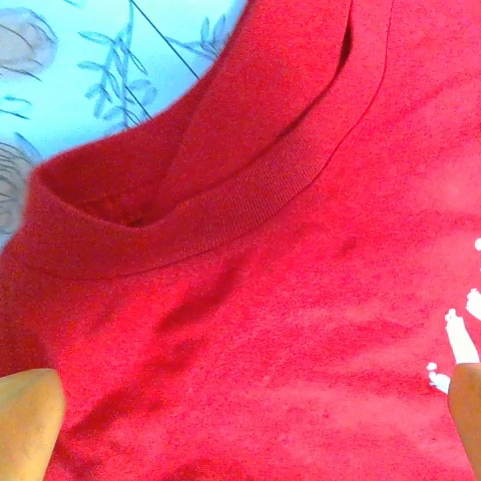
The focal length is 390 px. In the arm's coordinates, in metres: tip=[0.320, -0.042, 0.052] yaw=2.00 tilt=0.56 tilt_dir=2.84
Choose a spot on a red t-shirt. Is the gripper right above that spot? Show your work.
Red t-shirt: at (236, 273)
Going straight down, the gripper lands at: (213, 344)
Offset right in the picture ≈ 0.008 m
Offset up in the picture ≈ 0.023 m
Picture right, in the arm's axes = (cos(yaw), sin(yaw)) = (cos(2.00), sin(2.00)) = (-0.416, 0.909)
Picture up, in the arm's axes = (-sin(yaw), cos(yaw)) = (-0.909, -0.416)
Move = offset right * picture right + offset up * picture up = 0.008 * (-0.416, 0.909) + 0.023 * (-0.909, -0.416) = (-0.024, -0.002) m
New position = tip + move = (0.320, -0.042) + (-0.024, -0.002) = (0.296, -0.044) m
Length of the move = sqrt((-0.024)^2 + (-0.002)^2) = 0.024 m
Lined up (within 0.02 m)? 0.024 >= 0.02, so no
